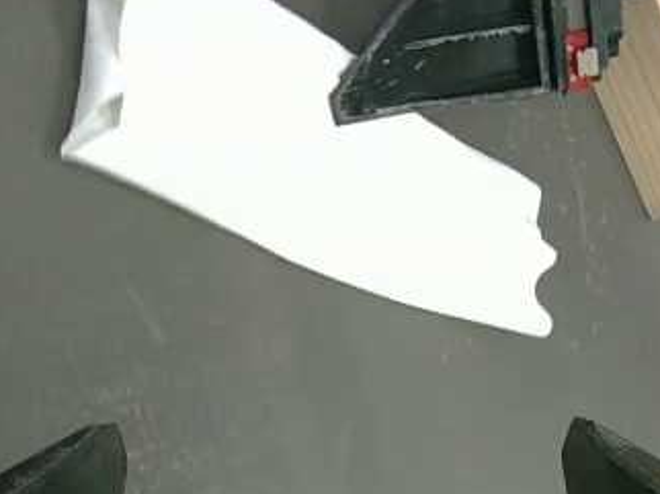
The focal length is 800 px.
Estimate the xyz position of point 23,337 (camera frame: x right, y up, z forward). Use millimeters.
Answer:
(-90, -27, 233)

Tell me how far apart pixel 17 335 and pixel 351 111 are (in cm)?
15.1

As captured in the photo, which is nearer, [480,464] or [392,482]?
[392,482]

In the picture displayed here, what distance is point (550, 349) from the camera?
377mm

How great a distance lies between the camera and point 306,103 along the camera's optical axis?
311 mm

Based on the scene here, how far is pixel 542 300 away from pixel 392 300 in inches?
3.77

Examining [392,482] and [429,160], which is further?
[429,160]

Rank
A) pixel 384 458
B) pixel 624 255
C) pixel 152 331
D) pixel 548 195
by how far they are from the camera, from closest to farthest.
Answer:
pixel 152 331 < pixel 384 458 < pixel 548 195 < pixel 624 255

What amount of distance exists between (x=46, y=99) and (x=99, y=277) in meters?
0.058

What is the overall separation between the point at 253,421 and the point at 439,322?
10.1cm

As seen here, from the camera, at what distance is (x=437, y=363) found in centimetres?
33.1

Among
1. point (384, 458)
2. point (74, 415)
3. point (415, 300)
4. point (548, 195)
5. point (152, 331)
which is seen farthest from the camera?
point (548, 195)

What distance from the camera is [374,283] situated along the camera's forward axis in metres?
0.316

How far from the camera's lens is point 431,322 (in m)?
0.334

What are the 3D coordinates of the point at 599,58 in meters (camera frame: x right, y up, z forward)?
(0.090, 0.063, 0.276)

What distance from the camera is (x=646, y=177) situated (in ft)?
1.461

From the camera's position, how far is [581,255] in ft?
1.336

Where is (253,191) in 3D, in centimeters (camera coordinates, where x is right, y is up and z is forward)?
(-2.7, 1.9, 29.1)

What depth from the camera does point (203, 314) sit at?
0.889 ft

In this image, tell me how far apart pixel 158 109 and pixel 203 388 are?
3.72 inches

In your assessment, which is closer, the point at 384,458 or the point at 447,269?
the point at 384,458

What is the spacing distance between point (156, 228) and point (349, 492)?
4.68 inches

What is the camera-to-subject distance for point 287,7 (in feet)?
1.063
